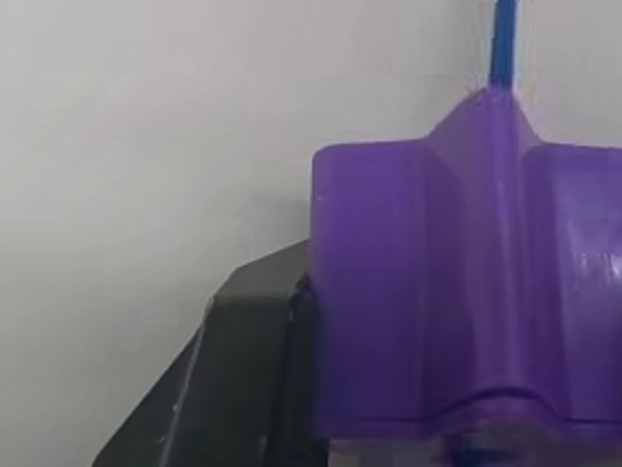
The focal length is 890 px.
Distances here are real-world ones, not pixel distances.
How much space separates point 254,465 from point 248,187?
0.050 m

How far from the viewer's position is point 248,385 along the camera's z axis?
0.070 metres

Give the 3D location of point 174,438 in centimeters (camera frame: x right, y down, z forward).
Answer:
(-1.0, 1.5, 6.7)

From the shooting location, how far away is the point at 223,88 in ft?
0.368

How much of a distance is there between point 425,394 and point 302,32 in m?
0.055

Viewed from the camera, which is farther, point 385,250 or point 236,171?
point 236,171

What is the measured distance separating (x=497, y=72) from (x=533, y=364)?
0.047 m

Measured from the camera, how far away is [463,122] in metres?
0.082

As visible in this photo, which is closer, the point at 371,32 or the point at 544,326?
the point at 544,326

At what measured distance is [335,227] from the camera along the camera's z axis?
0.276ft

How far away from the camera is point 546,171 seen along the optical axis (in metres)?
0.082

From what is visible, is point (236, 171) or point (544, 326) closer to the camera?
point (544, 326)

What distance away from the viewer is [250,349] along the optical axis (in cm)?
7.3

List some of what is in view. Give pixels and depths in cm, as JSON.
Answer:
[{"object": "purple block", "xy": [481, 297], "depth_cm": 7.3}]

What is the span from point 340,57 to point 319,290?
39 mm

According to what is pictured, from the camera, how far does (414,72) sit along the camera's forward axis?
108mm

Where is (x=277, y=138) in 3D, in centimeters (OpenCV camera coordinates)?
(-0.4, -1.2, 10.9)

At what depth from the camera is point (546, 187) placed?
81 millimetres
